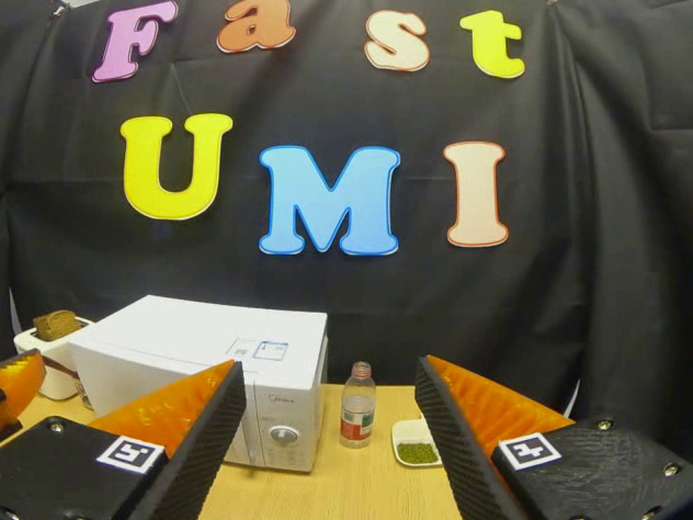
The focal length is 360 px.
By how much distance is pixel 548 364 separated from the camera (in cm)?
81.3

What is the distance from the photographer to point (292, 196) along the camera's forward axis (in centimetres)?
81.9

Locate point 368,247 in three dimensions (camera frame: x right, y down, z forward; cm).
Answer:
(5.4, -3.4, 84.3)

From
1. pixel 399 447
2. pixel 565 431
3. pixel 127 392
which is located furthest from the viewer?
pixel 399 447

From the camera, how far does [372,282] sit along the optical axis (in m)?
0.850

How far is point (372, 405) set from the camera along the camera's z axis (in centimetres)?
53.6

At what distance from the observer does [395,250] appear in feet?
2.760

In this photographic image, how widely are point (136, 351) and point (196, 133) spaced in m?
0.633

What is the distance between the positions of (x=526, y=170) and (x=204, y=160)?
83.6 centimetres

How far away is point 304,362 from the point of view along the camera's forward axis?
18.61 inches

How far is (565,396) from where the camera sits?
80.9 cm

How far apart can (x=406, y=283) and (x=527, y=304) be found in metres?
0.337

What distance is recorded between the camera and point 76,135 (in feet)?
2.343

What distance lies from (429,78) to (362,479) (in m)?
1.018

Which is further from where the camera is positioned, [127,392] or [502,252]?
[502,252]

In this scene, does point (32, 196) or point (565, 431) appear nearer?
point (565, 431)

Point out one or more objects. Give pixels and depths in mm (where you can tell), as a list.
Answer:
- small clear bottle (355,406)
- small dish (418,443): 555 mm

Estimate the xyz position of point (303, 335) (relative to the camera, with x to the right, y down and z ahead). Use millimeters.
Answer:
(-69, 141, 561)
